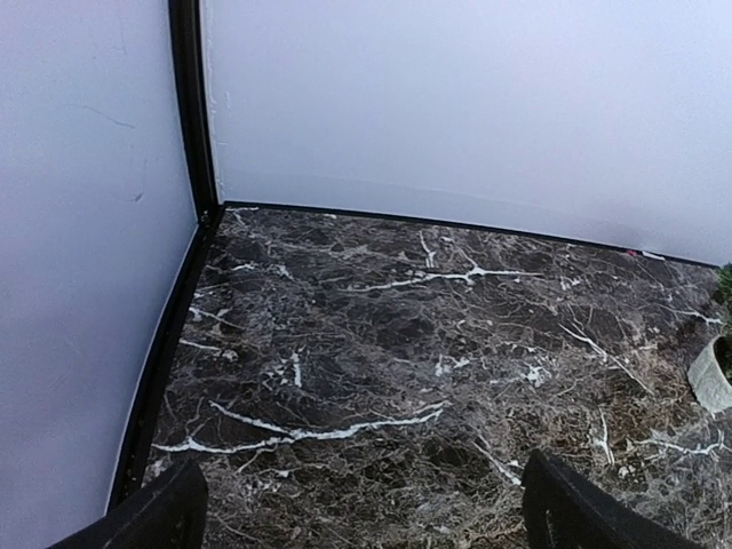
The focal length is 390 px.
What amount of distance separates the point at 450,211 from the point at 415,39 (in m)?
0.268

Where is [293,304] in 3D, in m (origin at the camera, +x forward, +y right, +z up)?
(0.439, -0.071, -0.032)

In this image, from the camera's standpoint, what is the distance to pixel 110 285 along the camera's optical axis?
1.061 feet

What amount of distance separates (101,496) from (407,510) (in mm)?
290

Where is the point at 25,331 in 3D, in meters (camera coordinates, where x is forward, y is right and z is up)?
(0.202, -0.228, -0.038)

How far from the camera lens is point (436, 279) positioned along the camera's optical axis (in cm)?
49.0

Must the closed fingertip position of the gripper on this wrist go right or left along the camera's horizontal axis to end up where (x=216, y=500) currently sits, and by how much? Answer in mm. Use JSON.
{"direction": "left", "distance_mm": 123}

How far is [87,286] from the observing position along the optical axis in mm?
285

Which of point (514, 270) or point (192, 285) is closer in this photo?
point (192, 285)

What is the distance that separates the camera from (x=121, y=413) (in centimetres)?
34.0

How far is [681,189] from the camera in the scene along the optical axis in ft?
1.718

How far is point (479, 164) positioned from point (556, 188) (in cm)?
13.9

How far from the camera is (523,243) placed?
565 mm

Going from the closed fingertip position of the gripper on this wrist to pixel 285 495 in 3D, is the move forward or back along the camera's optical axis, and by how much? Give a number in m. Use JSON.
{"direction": "forward", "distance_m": 0.206}

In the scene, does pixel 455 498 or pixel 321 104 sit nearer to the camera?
pixel 455 498

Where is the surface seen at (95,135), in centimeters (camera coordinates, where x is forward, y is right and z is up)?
(26.9, -22.2, 11.9)

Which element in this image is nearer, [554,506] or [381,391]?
[554,506]

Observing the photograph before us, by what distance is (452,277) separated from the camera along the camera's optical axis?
0.497 m

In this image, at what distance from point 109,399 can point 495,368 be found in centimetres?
40.6

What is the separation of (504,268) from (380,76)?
30.4cm

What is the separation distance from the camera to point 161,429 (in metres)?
0.320

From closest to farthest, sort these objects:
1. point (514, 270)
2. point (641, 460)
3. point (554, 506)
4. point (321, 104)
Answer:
point (554, 506), point (641, 460), point (321, 104), point (514, 270)

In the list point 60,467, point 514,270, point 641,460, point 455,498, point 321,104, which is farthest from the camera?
point 514,270

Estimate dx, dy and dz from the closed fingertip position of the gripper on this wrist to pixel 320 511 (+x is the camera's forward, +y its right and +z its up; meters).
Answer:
(0.200, -0.033, -0.146)

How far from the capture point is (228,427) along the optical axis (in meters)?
0.334

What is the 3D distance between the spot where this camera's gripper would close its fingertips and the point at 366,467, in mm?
261

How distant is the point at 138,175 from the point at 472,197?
0.453 m
